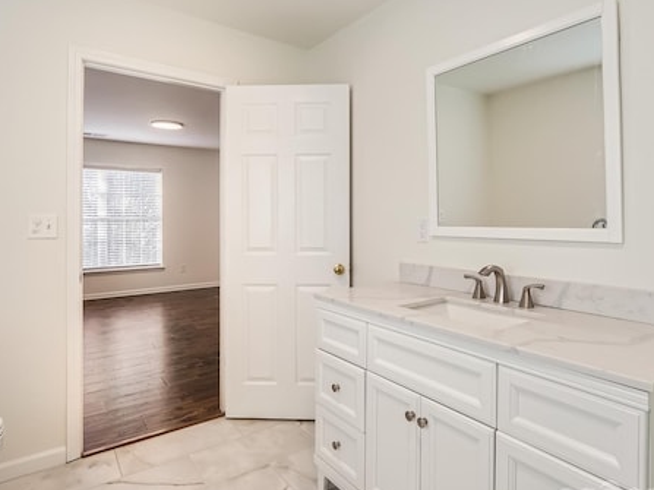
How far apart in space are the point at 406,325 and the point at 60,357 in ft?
5.94

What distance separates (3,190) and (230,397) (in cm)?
162

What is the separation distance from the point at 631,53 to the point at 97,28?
2442mm

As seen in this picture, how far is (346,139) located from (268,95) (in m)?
0.55

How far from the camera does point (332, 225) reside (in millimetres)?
2455

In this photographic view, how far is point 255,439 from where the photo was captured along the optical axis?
229 centimetres

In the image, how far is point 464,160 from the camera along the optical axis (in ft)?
6.09

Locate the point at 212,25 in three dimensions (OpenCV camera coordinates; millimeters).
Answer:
(-702, -1366, 2453)

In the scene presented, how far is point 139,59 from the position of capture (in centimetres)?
223

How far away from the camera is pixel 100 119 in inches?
190

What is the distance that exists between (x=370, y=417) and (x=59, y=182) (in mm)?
1870

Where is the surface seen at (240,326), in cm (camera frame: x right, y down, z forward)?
(-52, 50, 252)

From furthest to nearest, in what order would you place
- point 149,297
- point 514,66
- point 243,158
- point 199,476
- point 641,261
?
point 149,297 > point 243,158 > point 199,476 > point 514,66 > point 641,261

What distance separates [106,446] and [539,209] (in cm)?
246

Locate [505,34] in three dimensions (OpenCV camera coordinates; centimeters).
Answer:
(76, -89, 161)

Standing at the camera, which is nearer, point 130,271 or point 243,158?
point 243,158

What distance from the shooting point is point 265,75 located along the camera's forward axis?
2678 millimetres

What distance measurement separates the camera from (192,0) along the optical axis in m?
2.21

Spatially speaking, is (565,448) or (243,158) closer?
(565,448)

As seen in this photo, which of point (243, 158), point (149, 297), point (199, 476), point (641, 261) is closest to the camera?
point (641, 261)

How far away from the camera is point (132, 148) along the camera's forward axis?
6.40m

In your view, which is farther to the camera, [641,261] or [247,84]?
[247,84]

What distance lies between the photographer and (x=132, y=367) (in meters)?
3.42
